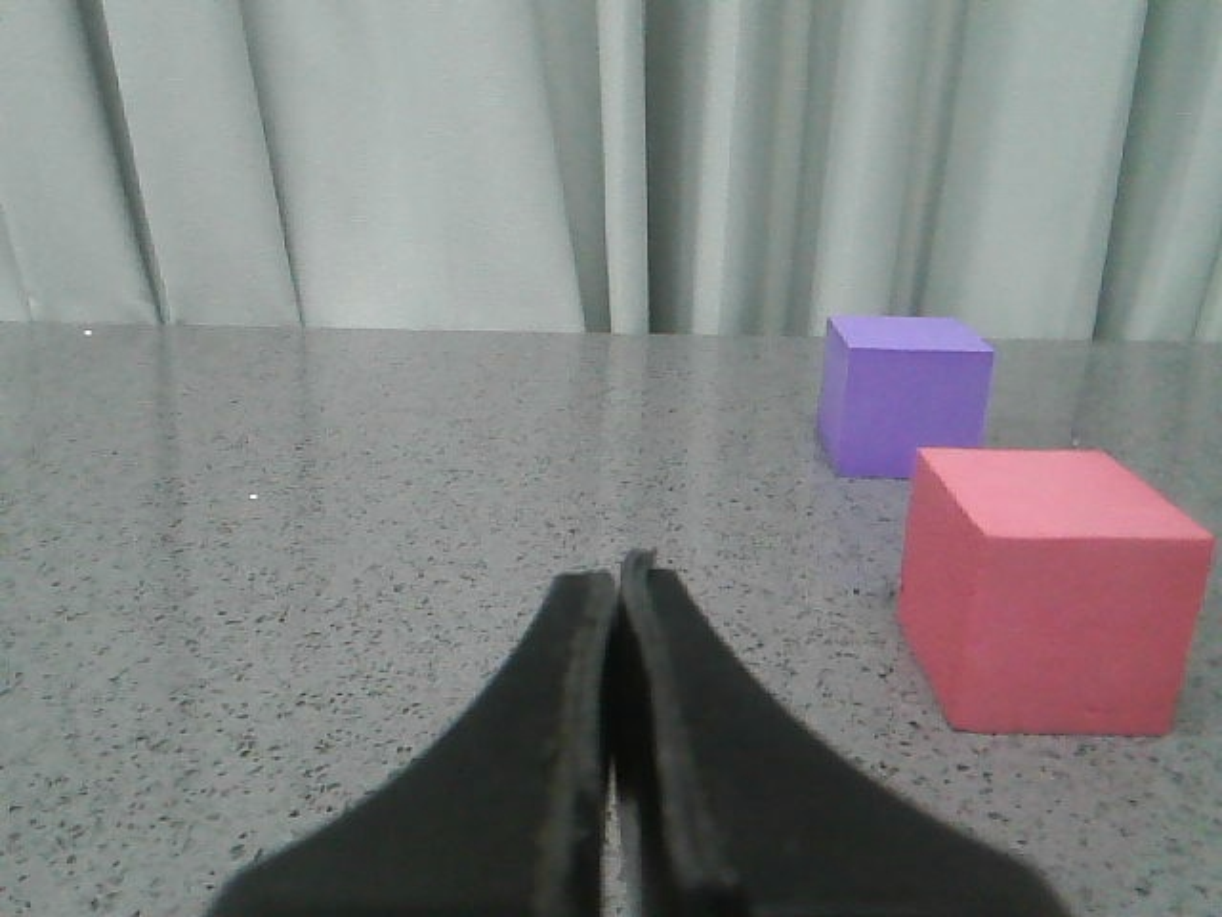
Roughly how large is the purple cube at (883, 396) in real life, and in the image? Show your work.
True size: about 7.2 cm
Edge pixels: (822, 395), (986, 399)
Size in pixels = sqrt((986 - 822)^2 + (399 - 395)^2) = 164 px
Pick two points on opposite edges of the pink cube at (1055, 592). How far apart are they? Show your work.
True size: about 8.2 cm
Edge pixels: (1053, 731), (1058, 451)
Size in pixels = sqrt((1058 - 1053)^2 + (731 - 451)^2) = 280 px
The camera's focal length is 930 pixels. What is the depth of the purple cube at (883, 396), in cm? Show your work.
Depth = focal length * true size / size in pixels = 930 * 7.2 / 164 = 40.8 cm
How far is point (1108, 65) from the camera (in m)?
0.591
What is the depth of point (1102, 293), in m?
0.656
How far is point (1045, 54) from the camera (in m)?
0.597
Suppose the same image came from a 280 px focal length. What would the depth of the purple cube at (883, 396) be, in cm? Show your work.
Depth = focal length * true size / size in pixels = 280 * 7.2 / 164 = 12.3 cm
